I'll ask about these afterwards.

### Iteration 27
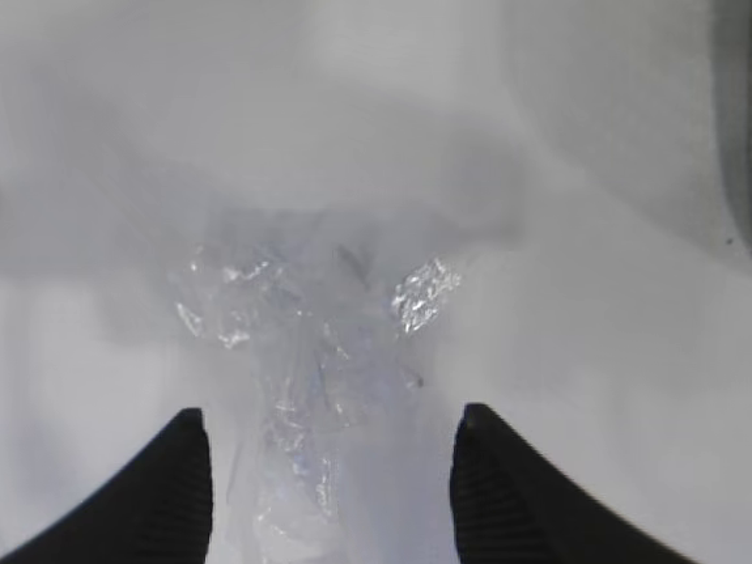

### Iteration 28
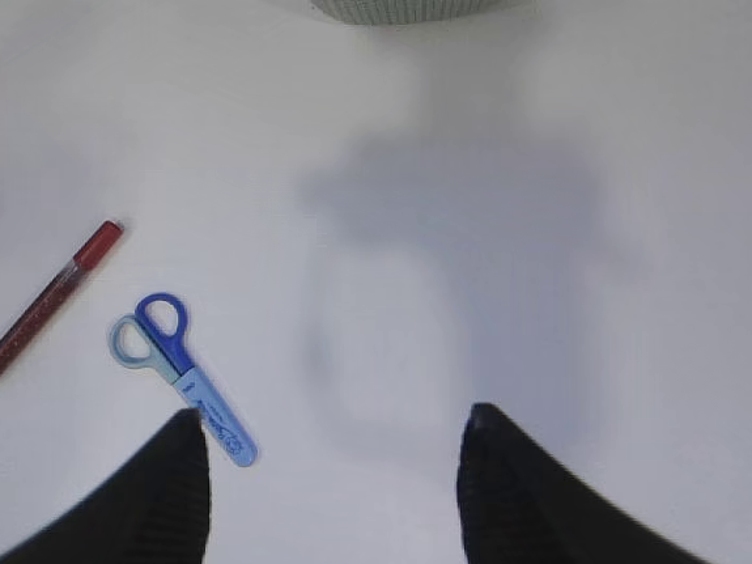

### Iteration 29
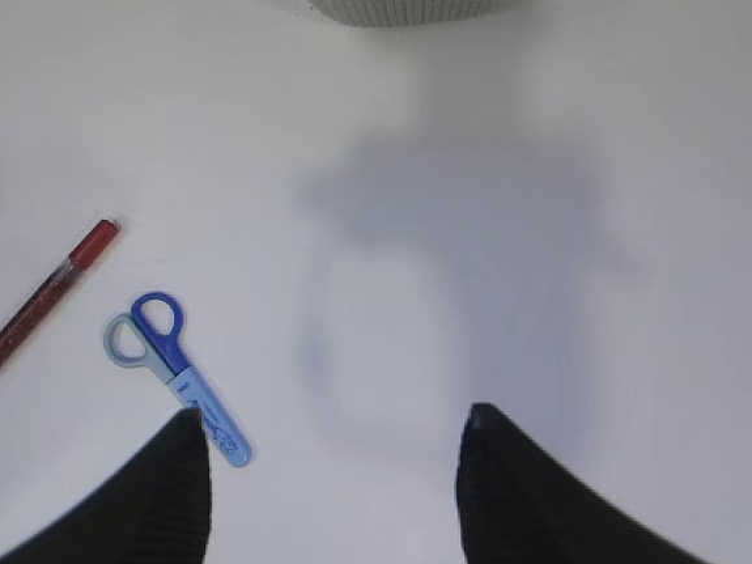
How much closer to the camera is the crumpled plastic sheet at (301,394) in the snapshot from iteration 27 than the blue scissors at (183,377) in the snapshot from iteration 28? 8.1 inches

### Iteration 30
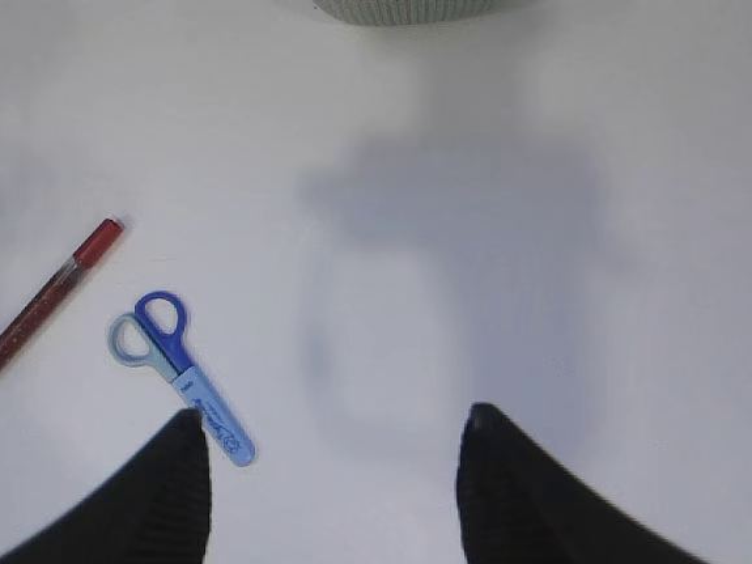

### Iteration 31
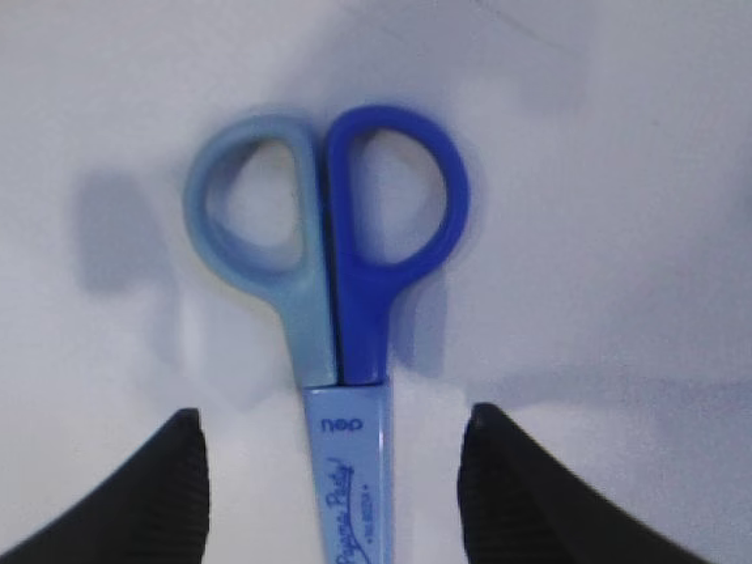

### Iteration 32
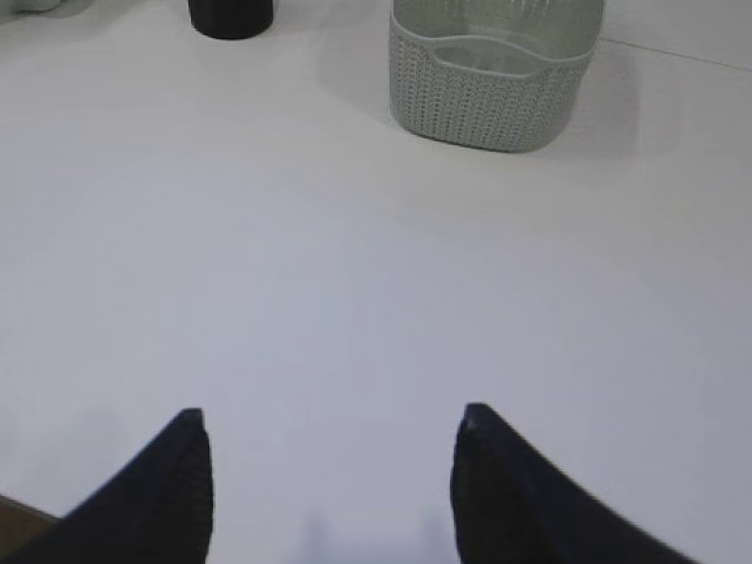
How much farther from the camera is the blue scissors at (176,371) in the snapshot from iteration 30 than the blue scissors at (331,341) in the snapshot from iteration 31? 10.6 inches
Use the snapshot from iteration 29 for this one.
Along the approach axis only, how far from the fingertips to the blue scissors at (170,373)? 9.6 inches
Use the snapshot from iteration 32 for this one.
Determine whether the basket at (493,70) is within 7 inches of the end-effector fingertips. No
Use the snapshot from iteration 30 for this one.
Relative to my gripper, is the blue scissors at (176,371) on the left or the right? Left
